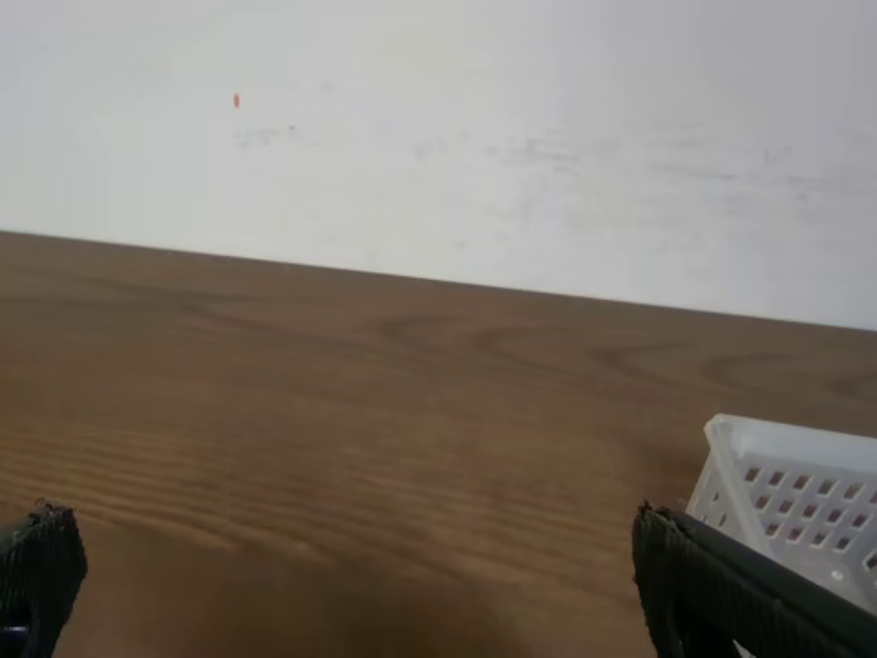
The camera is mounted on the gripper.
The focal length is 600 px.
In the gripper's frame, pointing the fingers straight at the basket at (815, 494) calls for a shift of 273 millimetres right and 166 millimetres down.
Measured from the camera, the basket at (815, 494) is 345 millimetres away.
